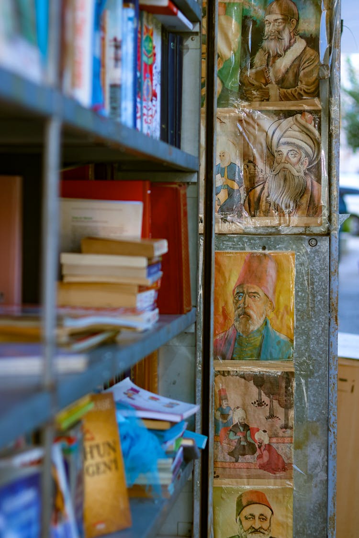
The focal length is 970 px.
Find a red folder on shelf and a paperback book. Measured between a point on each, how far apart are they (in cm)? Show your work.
Red folder on shelf: pixel (177, 245), depth ≈ 196.6 cm
Paperback book: pixel (150, 403), depth ≈ 190.9 cm
Gap across the image ≈ 31.8 cm
Depth gap = 196.6 - 190.9 = 5.7 cm
Straight-line distance = sqrt(gap across the image^2 + depth gap^2) = sqrt(31.8^2 + 5.7^2) = 32.3 cm
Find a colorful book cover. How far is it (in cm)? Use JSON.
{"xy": [156, 82], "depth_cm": 185.4}
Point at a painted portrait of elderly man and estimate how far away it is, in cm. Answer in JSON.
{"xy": [253, 306], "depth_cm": 240.3}
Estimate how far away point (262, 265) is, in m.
2.395
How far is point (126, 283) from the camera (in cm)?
168.4
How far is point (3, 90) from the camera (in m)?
1.242
